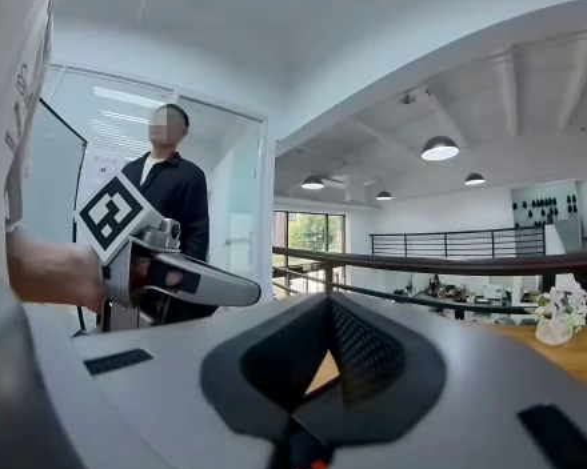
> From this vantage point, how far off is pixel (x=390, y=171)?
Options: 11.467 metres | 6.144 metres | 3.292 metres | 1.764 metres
6.144 metres
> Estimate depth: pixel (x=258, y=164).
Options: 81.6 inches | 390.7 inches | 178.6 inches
81.6 inches
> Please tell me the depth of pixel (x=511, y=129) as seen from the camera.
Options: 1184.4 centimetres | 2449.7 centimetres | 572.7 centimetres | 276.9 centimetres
276.9 centimetres
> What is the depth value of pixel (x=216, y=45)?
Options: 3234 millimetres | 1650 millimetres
1650 millimetres
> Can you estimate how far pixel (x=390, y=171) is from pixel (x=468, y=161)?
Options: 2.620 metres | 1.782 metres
2.620 metres
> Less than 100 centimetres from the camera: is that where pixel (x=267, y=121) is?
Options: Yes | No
No
